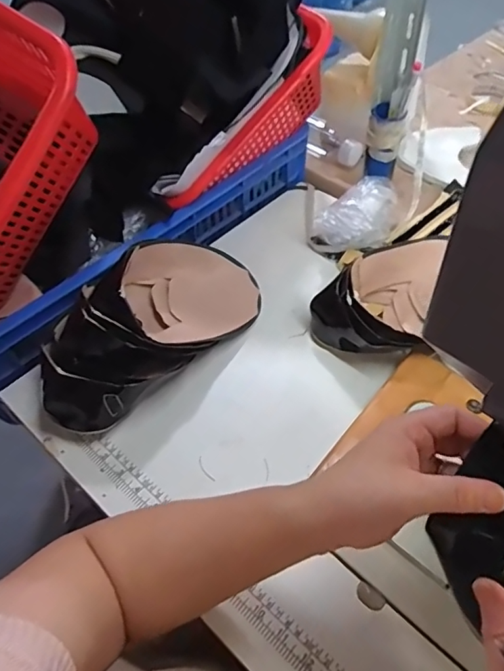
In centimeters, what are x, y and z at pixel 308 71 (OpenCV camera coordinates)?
(7.3, -34.2, 65.2)

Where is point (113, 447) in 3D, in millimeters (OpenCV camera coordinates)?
(-140, 114, 509)

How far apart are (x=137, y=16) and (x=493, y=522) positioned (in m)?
0.666

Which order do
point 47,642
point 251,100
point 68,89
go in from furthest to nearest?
point 251,100 > point 68,89 > point 47,642

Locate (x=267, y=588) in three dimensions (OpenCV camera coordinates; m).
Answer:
(0.013, 0.214, 0.428)

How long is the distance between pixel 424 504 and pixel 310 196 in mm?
549

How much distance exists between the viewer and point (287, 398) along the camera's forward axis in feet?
1.771

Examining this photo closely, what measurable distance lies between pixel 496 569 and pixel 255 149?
58.3 cm

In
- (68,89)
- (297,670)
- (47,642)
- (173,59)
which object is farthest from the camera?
(173,59)

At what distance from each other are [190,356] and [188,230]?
0.223m

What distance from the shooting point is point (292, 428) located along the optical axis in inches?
20.32

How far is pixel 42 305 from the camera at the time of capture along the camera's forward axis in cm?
56.2

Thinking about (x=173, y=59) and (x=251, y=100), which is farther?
(x=173, y=59)

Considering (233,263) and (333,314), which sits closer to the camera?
(333,314)

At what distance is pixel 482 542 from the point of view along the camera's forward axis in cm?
28.9

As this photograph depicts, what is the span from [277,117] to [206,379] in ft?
1.220

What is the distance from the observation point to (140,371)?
517mm

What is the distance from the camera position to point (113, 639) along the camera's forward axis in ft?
1.069

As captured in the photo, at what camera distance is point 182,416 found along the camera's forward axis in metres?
0.534

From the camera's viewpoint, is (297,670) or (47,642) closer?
(47,642)

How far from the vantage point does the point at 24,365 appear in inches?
23.76

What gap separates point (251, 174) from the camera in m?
0.700

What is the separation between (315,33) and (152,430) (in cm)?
53.3
